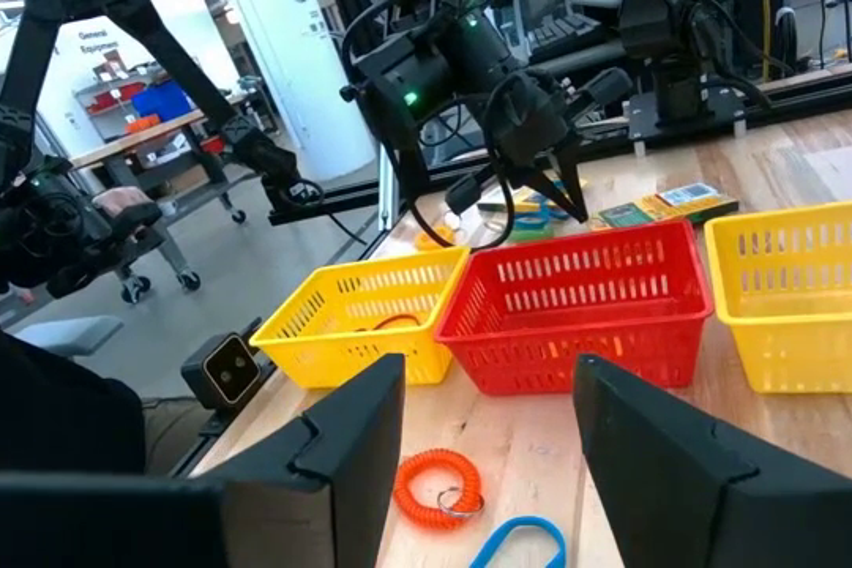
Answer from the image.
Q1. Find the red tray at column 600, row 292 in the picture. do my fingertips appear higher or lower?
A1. lower

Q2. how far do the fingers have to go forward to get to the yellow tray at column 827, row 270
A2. 19.2 centimetres

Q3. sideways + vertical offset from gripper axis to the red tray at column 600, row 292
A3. 10.4 centimetres right, then 7.9 centimetres down

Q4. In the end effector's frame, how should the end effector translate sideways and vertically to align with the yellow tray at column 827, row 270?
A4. 22.0 centimetres right, then 4.3 centimetres down

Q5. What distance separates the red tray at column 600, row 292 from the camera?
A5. 37.0 centimetres

